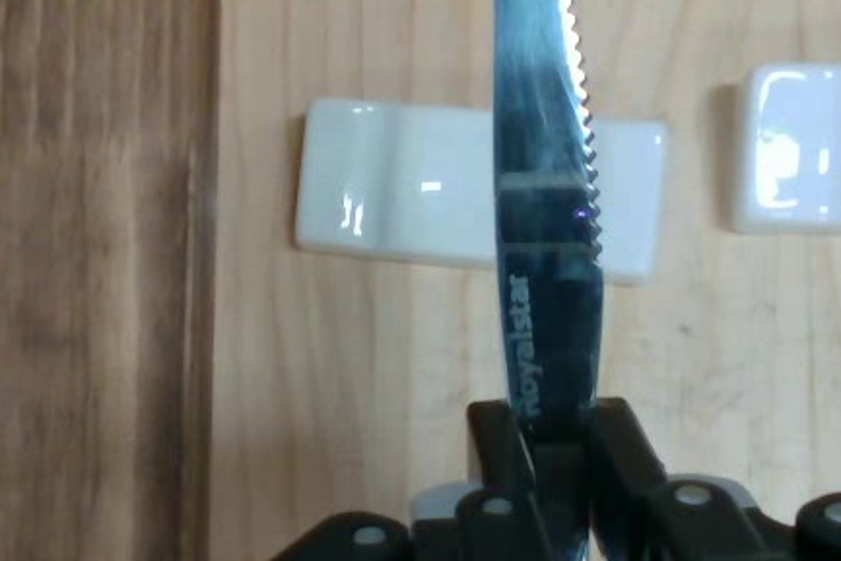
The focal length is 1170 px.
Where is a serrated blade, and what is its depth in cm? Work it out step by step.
Position in the image: (544, 235)
Edge pixels: (495, 150), (592, 145)
Size in the image = sqrt((592 - 495)^2 + (150 - 145)^2) = 97 px
True size ≈ 1.4 cm
Distance from the camera = focal length * true size / size in the image = 1170 * 1.4 / 97 = 16.9 cm
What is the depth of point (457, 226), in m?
0.331
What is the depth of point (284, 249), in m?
0.355
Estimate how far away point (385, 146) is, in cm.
33.5
